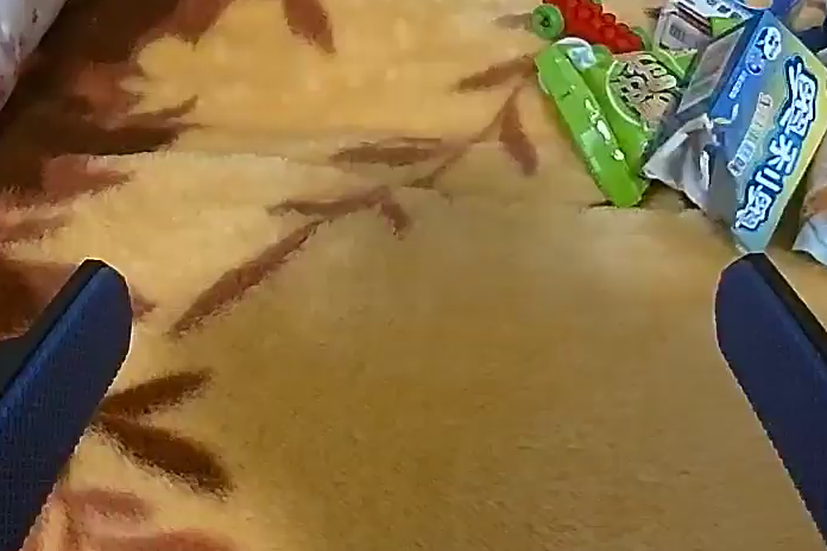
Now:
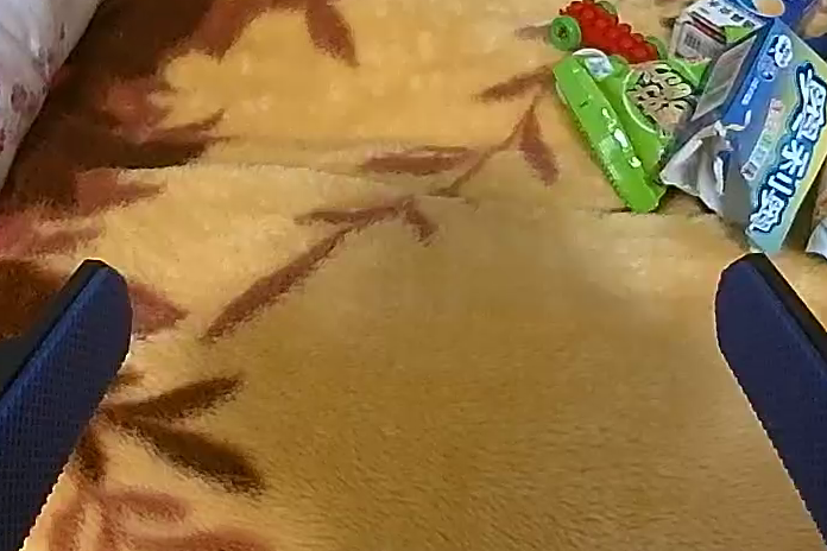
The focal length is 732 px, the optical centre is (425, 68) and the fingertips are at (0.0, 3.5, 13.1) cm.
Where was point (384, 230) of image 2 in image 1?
[357, 224]
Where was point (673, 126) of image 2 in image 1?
[657, 119]
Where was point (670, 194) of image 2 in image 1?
[653, 189]
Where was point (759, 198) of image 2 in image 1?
[746, 195]
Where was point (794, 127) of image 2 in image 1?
[782, 122]
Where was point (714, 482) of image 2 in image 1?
[694, 490]
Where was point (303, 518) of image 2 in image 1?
[271, 522]
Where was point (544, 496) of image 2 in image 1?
[520, 504]
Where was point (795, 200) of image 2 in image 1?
[783, 196]
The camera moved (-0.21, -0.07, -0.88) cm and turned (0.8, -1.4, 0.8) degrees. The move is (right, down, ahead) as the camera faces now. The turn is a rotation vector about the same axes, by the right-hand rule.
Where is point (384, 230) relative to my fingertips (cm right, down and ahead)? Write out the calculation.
Match in image 1: (357, 224)
Lens distortion: small
Corrected for the turn = (357, 224) rotated by (-0.8, 1.4, -0.8) degrees = (377, 235)
Shift in x = 377 − 384 = -7 px, too small to triangulate
Depth ≈ 28.7 cm
Right of the camera = (x − centre x) × depth ÷ focal length = (384 − 425) × 28.7 ÷ 732 = -1.6 cm
Down from the camera = (y − centre y) × depth ÷ focal length = (230 − 68) × 28.7 ÷ 732 = 6.4 cm
Offset = (right, down, depth) − fingertips = (-1.6, 6.4, 28.7) − (0.0, 3.5, 13.1) = (-1.6, 2.9, 15.6) cm
Would closing now pinch that exact spot? no
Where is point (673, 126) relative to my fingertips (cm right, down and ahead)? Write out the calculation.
Match in image 1: (657, 119)
Lens distortion: small
Corrected for the turn = (657, 119) rotated by (-0.8, 1.4, -0.8) degrees = (678, 126)
Shift in x = 678 − 673 = 5 px, too small to triangulate
Depth ≈ 32.0 cm
Right of the camera ≈ 11.3 cm
Down from the camera ≈ 2.6 cm
Offset = (right, down, depth) − fingertips = (11.3, 2.6, 32.0) − (0.0, 3.5, 13.1) = (11.3, -0.9, 18.9) cm
Would closing now pinch that exact spot? no
